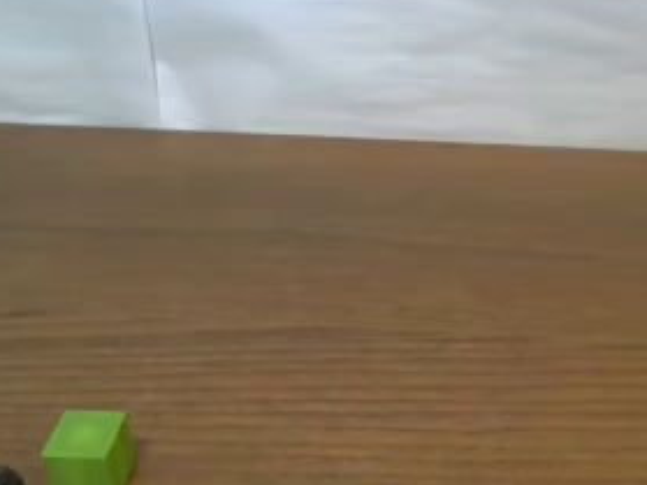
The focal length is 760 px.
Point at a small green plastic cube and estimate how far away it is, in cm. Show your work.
Location: (91, 449)
Endpoints: (42, 457), (133, 457)
Size in pixels = 133 - 42 = 91 px
Physical size ≈ 3.5 cm
Depth = focal length × physical size / size in pixels = 760 × 3.5 / 91 = 29.2 cm
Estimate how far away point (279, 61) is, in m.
0.616
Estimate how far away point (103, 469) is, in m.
0.299
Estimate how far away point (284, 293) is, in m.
0.446
